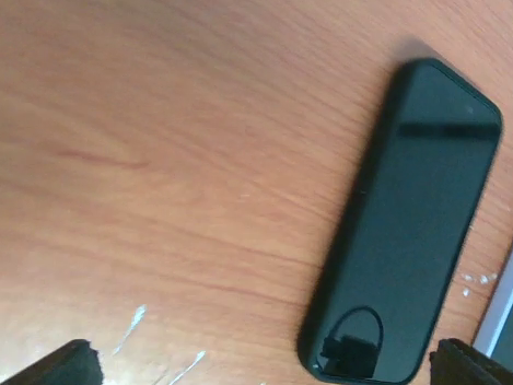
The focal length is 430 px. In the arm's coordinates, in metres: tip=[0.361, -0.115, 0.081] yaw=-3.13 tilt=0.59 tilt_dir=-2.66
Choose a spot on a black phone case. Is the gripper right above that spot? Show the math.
Black phone case: at (314, 323)
Where the gripper would land: (164, 277)
Offset right in the image ≈ 0.063 m
Offset up in the image ≈ -0.031 m
Image right, in the arm's axes = (cos(yaw), sin(yaw)) = (cos(-3.13), sin(-3.13)) = (-1.000, -0.012)
Image up, in the arm's axes = (-sin(yaw), cos(yaw)) = (0.012, -1.000)
Move = offset right × image right + offset up × image up = 0.063 × (-1.000, -0.012) + (-0.031) × (0.012, -1.000) = (-0.063, 0.030) m
Target = tip + move = (0.361, -0.115) + (-0.063, 0.030) = (0.298, -0.085) m
Length of the move = √((-0.063)² + 0.030²) = 0.070 m
Lined up (within 0.02 m)? 0.070 ≥ 0.02, so no
